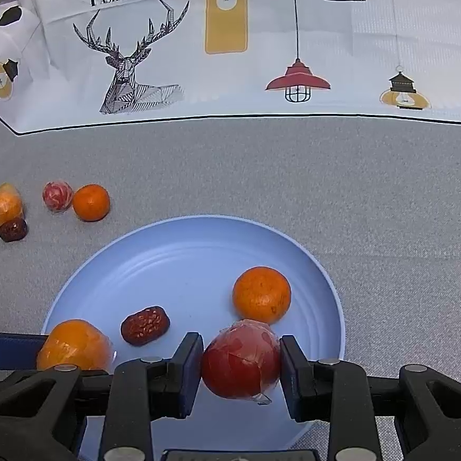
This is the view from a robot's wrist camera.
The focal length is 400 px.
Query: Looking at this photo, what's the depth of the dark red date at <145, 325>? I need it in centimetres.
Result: 25.2 cm.
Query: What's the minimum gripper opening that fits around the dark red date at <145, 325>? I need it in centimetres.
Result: 2.2 cm.
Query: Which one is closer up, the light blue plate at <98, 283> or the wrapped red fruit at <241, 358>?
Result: The wrapped red fruit.
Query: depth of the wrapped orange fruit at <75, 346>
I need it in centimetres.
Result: 17.2 cm.
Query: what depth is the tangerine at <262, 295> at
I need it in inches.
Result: 9.7 in.
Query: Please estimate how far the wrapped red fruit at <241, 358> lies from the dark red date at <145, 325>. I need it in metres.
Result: 0.139 m.
